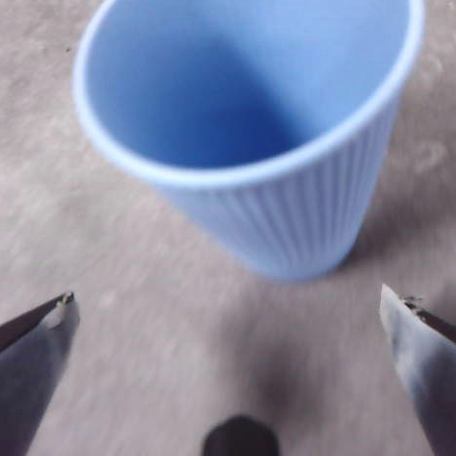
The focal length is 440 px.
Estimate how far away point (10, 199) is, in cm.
24.1
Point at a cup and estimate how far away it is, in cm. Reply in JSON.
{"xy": [247, 99], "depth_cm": 16.6}
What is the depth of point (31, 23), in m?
0.306
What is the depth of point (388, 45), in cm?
10.6
